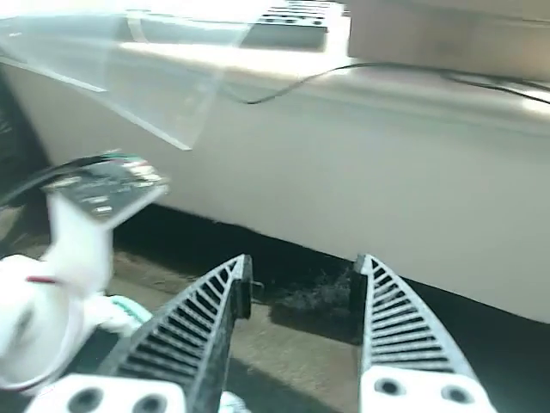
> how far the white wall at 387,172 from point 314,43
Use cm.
14.7
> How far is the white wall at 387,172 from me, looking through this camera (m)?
0.405
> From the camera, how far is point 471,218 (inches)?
15.8
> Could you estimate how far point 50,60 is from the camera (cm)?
42.9
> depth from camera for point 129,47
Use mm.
405
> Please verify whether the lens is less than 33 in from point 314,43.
yes
